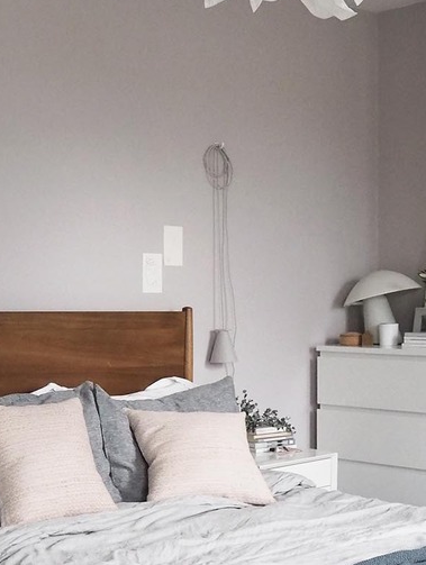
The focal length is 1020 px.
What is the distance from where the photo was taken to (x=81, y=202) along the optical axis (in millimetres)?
4074

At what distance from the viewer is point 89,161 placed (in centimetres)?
411

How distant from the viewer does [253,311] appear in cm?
477

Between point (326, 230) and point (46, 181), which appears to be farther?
point (326, 230)

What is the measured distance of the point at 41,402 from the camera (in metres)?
3.46

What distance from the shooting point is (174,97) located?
4.45 metres

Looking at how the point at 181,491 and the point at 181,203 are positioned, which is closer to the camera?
the point at 181,491

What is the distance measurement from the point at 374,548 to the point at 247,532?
0.38 metres

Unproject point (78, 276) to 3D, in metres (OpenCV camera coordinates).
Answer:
(-0.54, -0.02, 4.04)

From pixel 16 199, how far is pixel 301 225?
5.35 ft

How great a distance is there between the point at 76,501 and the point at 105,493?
5.1 inches

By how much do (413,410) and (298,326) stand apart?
0.70 metres

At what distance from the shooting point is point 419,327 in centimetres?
507

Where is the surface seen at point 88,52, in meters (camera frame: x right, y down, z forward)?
(-0.50, -0.92, 4.13)

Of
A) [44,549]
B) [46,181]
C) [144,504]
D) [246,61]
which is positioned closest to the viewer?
[44,549]

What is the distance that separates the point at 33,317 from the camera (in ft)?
12.4

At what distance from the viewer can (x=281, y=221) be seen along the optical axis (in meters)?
4.89

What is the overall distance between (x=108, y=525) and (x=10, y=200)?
1.40 m

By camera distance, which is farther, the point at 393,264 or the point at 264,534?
the point at 393,264

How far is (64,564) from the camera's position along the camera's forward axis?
2640mm

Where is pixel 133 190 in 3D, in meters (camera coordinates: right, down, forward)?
(-0.33, -0.38, 4.26)

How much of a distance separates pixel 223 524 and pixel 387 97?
2968 mm

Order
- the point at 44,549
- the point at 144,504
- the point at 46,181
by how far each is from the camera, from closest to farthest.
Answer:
the point at 44,549, the point at 144,504, the point at 46,181
